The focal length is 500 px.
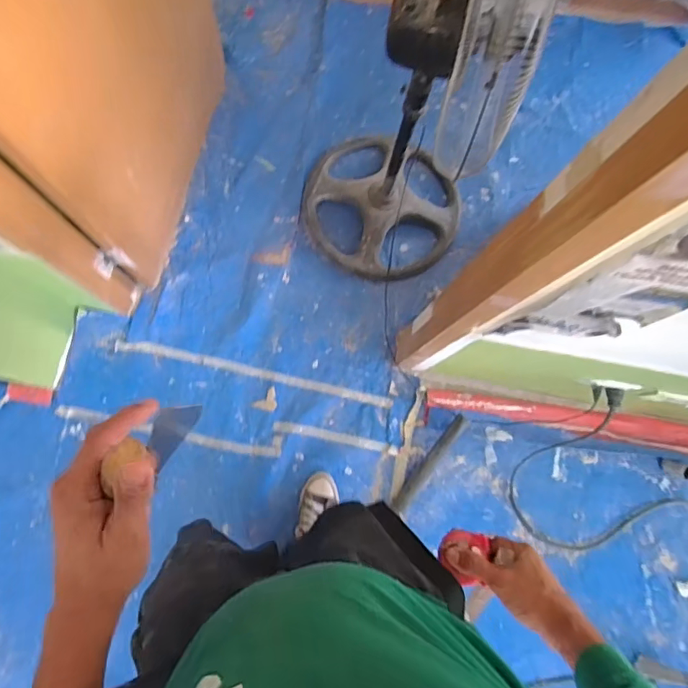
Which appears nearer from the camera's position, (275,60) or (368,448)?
(368,448)

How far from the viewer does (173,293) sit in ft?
4.635

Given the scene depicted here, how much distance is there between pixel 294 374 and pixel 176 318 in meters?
0.377

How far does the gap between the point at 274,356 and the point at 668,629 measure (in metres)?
1.178

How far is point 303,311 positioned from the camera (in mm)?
1447

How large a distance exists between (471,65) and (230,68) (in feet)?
3.363

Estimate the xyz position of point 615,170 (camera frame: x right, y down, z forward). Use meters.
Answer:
(0.229, -0.150, 0.441)

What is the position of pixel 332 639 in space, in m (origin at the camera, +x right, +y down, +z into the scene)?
(-0.010, 0.193, 0.350)

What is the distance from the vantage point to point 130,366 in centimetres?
138.0

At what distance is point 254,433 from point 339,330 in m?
0.377

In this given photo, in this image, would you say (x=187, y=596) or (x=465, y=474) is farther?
(x=465, y=474)

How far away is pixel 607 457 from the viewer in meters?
1.453

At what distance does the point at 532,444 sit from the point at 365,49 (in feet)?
4.322

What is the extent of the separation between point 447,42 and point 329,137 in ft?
2.562

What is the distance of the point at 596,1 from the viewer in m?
1.655

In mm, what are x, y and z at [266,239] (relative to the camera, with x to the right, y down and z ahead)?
(-237, -318, 1474)

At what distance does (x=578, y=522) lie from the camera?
1406mm

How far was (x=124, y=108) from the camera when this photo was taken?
3.143 feet

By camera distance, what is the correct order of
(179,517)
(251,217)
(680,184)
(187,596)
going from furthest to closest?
(251,217) → (179,517) → (187,596) → (680,184)

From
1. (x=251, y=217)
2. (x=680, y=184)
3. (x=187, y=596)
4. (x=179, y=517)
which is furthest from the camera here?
(x=251, y=217)

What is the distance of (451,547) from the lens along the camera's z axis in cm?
67.6

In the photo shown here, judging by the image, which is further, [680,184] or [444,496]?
[444,496]

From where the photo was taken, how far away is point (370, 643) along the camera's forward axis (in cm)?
34.7
